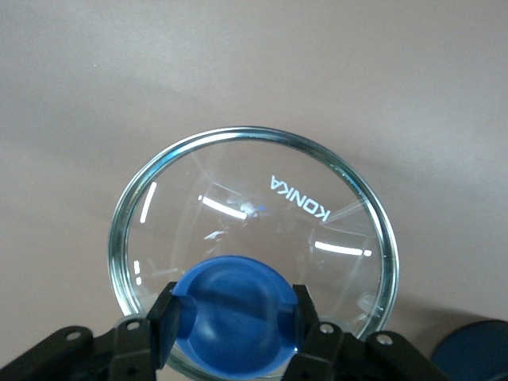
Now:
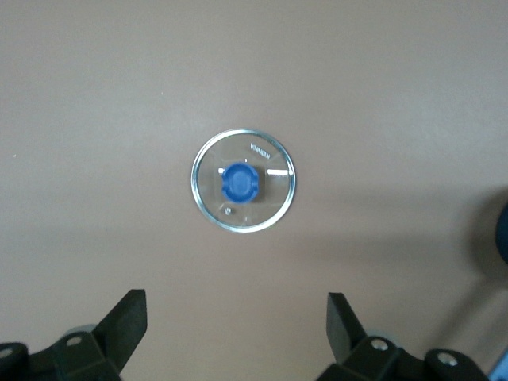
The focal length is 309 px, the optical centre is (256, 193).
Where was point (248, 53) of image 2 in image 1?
[228, 55]
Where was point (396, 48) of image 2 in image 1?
[418, 122]
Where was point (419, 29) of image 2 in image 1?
[455, 109]
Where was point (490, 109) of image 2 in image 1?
[487, 232]
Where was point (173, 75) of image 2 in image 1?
[116, 45]
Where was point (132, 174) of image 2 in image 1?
[30, 158]
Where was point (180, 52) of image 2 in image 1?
[134, 16]
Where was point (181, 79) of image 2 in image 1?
[126, 56]
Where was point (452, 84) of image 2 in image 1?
[461, 189]
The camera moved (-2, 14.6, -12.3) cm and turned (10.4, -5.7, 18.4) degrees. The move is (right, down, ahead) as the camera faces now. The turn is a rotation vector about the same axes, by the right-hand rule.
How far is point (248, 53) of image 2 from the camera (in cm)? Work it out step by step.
Same point in image 1: (228, 55)
Lens distortion: small
With the camera's turn undone = (228, 55) rotated by (-10.4, 5.7, -18.4) degrees = (228, 128)
Parallax in y = 128 - 53 = 75 px
Pixels from centre = 128 - 193 = -65 px
Depth = (focal length * move down - pixels from centre * move ahead) / parallax = (309 * 14.6 - (-65) * (-12.3)) / 75 = (4511.4 - 799.5) / 75 = 3711.9 / 75 = 49.5 cm
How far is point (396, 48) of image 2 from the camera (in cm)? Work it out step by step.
Same point in image 1: (418, 122)
Lens distortion: small
With the camera's turn undone = (418, 122) rotated by (-10.4, 5.7, -18.4) degrees = (428, 124)
Parallax in y = 124 - 48 = 76 px
Pixels from centre = 124 - 193 = -69 px
Depth = (focal length * move down - pixels from centre * move ahead) / parallax = (309 * 14.6 - (-69) * (-12.3)) / 76 = (4511.4 - 848.7) / 76 = 3662.7 / 76 = 48.2 cm
